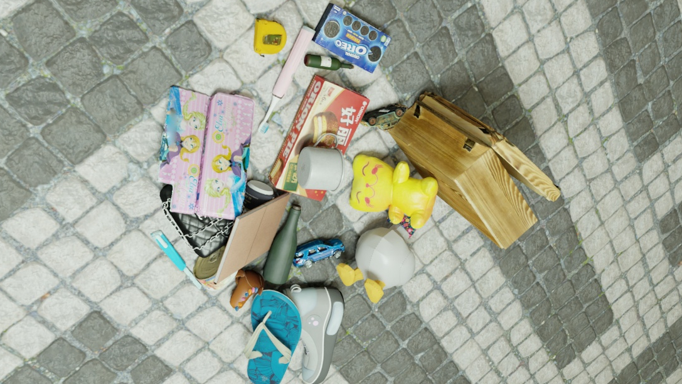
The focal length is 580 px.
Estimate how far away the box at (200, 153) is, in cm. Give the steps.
Edges: (216, 92), (200, 216)
Physical span ≈ 22.5 cm
Span in the image = √((216 − 200)² + (216 − 92)²) = 125 px
Distance = focal length × physical span ÷ span in the image = 580 × 22.5 ÷ 125 = 104.4 cm
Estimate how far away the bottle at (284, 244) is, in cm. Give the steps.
Edges: (295, 204), (272, 284)
Physical span ≈ 17.9 cm
Span in the image = √((295 − 272)² + (284 − 204)²) = 83 px
Distance = focal length × physical span ÷ span in the image = 580 × 17.9 ÷ 83 = 125.1 cm
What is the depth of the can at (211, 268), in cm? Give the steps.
Edges: (225, 246), (206, 288)
Physical span ≈ 9.3 cm
Span in the image = √((225 − 206)² + (288 − 246)²) = 46 px
Distance = focal length × physical span ÷ span in the image = 580 × 9.3 ÷ 46 = 117.3 cm
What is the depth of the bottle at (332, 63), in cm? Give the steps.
Edges: (303, 59), (354, 66)
Physical span ≈ 9.9 cm
Span in the image = √((354 − 303)² + (66 − 59)²) = 51 px
Distance = focal length × physical span ÷ span in the image = 580 × 9.9 ÷ 51 = 112.6 cm
